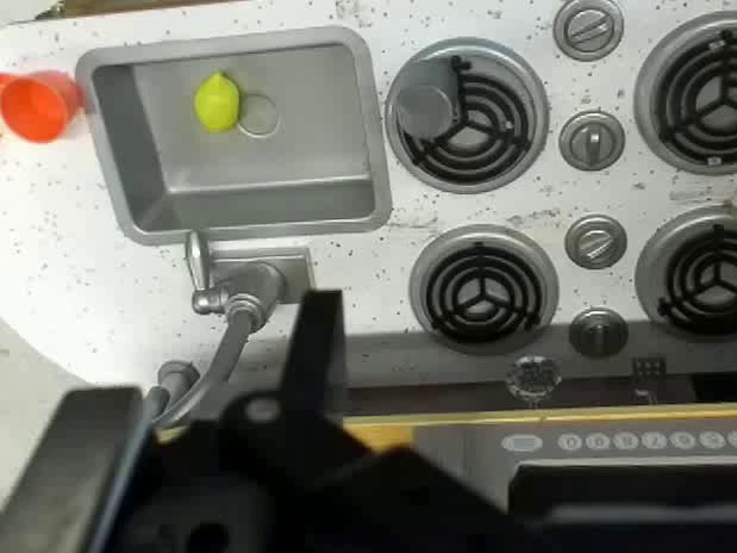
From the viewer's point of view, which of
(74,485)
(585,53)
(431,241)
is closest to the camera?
(74,485)

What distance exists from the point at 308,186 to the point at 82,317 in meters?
0.25

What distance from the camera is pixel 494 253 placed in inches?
29.71

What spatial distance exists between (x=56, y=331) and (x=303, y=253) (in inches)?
10.22

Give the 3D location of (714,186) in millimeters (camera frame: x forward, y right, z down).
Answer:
(694, 284, -74)

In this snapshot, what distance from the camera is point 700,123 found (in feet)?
2.19

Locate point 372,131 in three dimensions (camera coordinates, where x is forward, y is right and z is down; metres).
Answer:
(0.722, 0.003, -0.121)

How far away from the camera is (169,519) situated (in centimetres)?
10.3

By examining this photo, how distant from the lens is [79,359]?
87.7 cm

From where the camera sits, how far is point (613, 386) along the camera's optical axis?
0.77 m

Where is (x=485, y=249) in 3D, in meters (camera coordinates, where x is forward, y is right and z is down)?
(0.754, 0.102, -0.024)

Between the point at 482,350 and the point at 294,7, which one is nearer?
the point at 294,7

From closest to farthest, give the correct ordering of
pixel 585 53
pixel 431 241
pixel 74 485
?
pixel 74 485
pixel 585 53
pixel 431 241

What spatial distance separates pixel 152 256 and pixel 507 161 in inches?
13.17

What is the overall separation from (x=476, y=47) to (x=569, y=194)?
0.15 metres

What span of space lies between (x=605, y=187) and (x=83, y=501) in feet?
2.17

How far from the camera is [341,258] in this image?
0.78 meters

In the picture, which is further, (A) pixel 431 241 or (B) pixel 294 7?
(A) pixel 431 241

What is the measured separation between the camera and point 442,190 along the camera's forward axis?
2.398ft

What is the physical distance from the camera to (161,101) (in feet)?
2.63

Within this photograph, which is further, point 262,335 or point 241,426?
point 262,335

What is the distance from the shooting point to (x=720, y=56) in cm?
63.9

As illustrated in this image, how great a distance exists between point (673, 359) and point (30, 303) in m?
0.59
